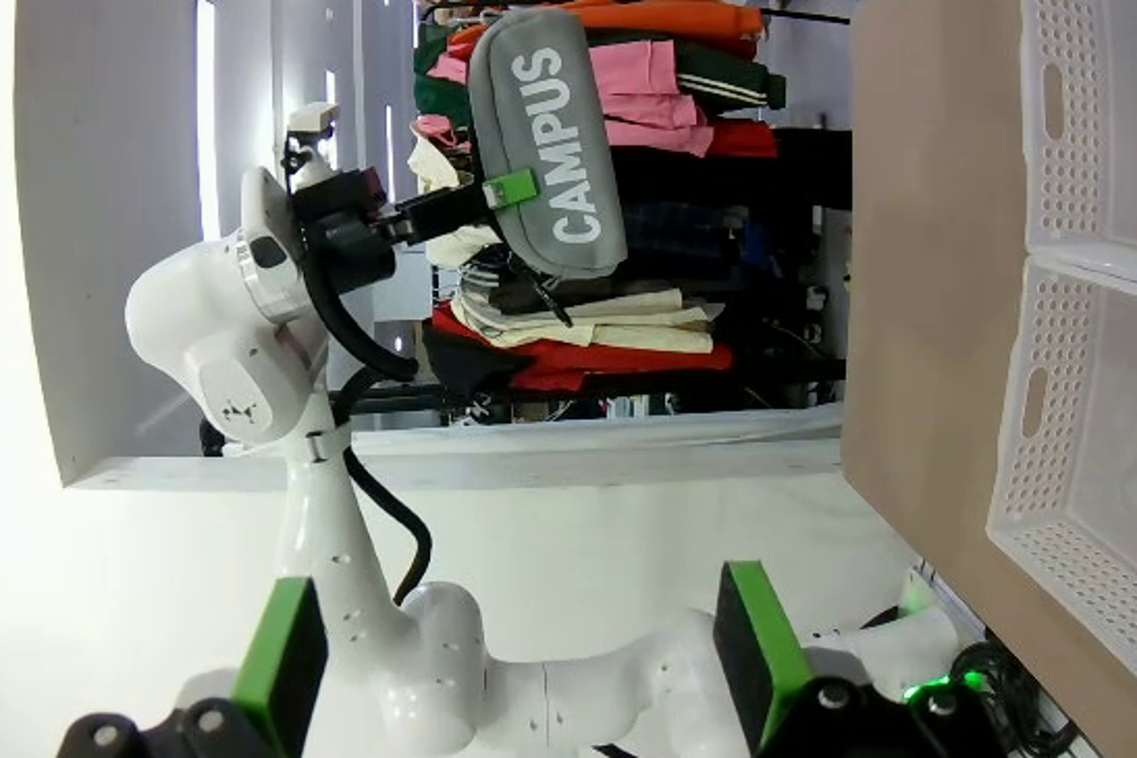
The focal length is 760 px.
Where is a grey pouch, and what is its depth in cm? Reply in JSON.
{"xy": [537, 113], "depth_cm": 53.2}
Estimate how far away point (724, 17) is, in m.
1.677
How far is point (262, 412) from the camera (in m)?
0.580
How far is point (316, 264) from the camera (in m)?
0.539
